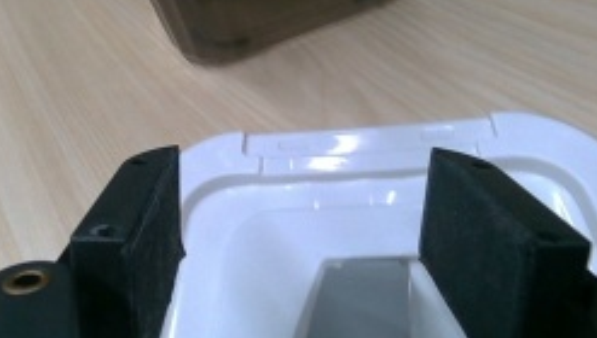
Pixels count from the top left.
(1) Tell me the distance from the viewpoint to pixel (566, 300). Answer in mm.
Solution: 74mm
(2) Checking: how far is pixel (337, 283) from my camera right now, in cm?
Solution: 16.0cm
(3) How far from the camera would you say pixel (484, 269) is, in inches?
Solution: 3.3in
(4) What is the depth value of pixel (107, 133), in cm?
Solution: 23.2cm
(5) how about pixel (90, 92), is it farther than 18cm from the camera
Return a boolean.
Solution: True
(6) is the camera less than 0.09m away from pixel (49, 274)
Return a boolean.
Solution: True
